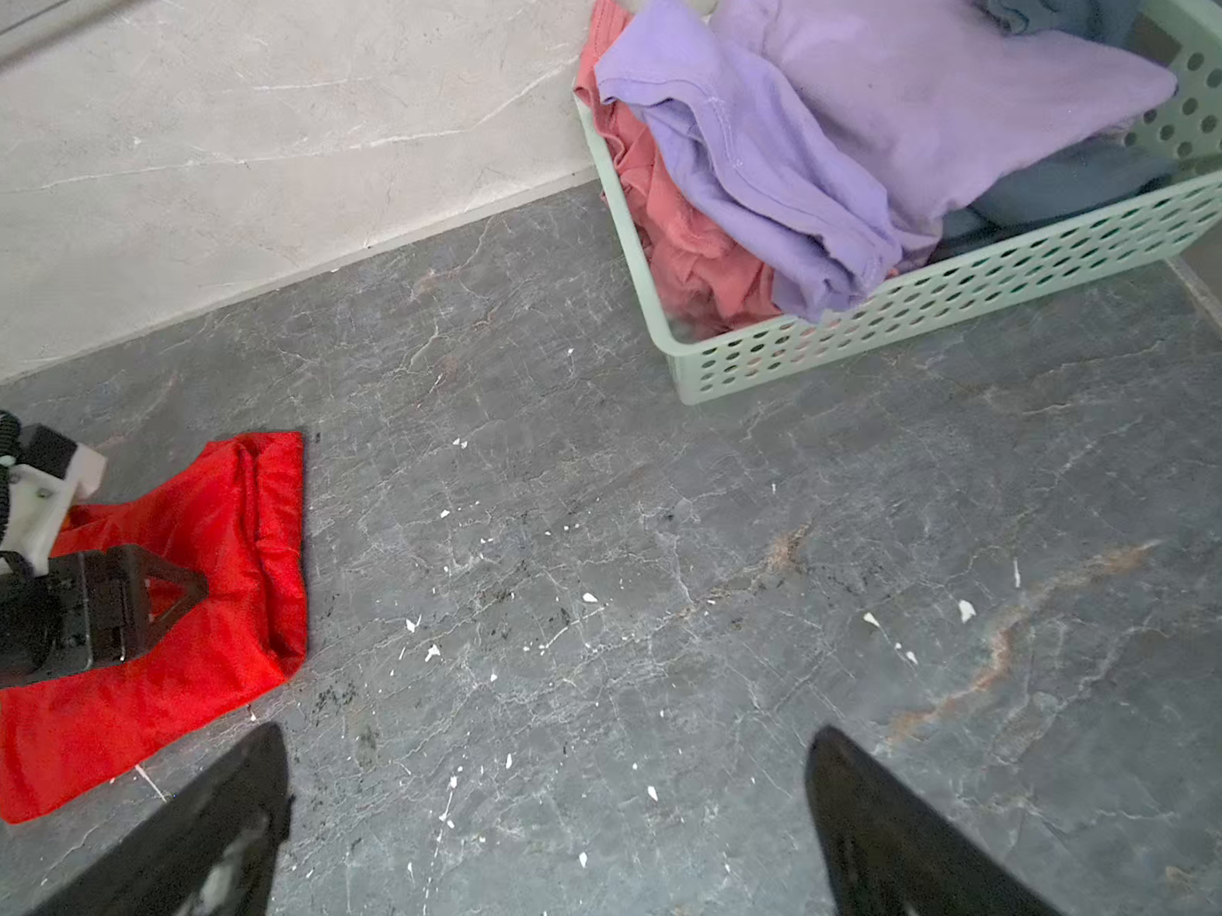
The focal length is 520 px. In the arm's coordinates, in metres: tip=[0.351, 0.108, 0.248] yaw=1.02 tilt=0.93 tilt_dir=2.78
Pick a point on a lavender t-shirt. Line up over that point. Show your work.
Lavender t-shirt: at (886, 121)
Going straight down, the gripper lands at: (648, 721)
Offset right in the picture: about 0.172 m
Offset up in the picture: about 0.297 m
Picture right, in the arm's axes = (cos(yaw), sin(yaw)) = (cos(1.02), sin(1.02)) = (0.523, 0.852)
Picture up, in the arm's axes = (-sin(yaw), cos(yaw)) = (-0.852, 0.523)
Move = offset right * picture right + offset up * picture up = 0.172 * (0.523, 0.852) + 0.297 * (-0.852, 0.523) = (-0.163, 0.302) m
New position = tip + move = (0.351, 0.108) + (-0.163, 0.302) = (0.188, 0.410) m
Distance to move = sqrt((-0.163)^2 + 0.302^2) = 0.343 m
Lined up to begin with (within 0.02 m)? 0.343 >= 0.02, so no
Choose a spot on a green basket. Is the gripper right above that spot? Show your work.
Green basket: at (966, 298)
Going straight down, the gripper lands at: (648, 721)
Offset right in the picture: about 0.212 m
Offset up in the picture: about 0.213 m
Picture right, in the arm's axes = (cos(yaw), sin(yaw)) = (cos(1.02), sin(1.02)) = (0.523, 0.852)
Picture up, in the arm's axes = (-sin(yaw), cos(yaw)) = (-0.852, 0.523)
Move = offset right * picture right + offset up * picture up = 0.212 * (0.523, 0.852) + 0.213 * (-0.852, 0.523) = (-0.071, 0.292) m
New position = tip + move = (0.351, 0.108) + (-0.071, 0.292) = (0.280, 0.400) m
Distance to move = sqrt((-0.071)^2 + 0.292^2) = 0.301 m
Lined up (within 0.02 m)? 0.301 >= 0.02, so no
